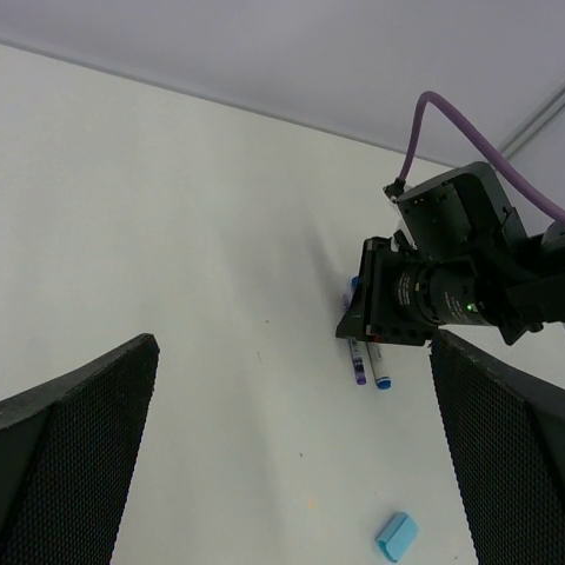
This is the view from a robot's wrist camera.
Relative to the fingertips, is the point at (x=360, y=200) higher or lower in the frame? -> higher
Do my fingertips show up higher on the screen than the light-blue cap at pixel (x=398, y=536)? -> yes
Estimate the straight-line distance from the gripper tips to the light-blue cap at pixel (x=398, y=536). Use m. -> 0.337 meters
